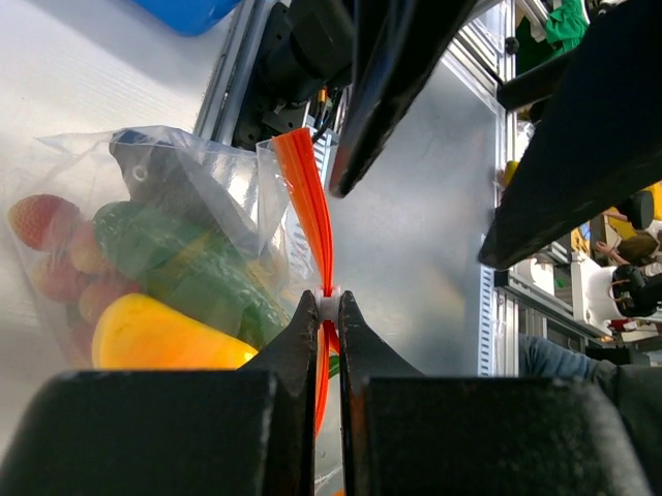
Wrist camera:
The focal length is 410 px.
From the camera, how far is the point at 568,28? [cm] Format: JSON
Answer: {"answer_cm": 109.5}
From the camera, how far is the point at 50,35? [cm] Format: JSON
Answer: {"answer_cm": 32.2}
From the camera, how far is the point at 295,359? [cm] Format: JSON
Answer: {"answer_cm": 8.5}
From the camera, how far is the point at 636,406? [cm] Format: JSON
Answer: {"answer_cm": 75.0}
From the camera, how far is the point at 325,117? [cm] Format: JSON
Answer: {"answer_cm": 50.2}
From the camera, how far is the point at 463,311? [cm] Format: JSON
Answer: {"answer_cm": 61.2}
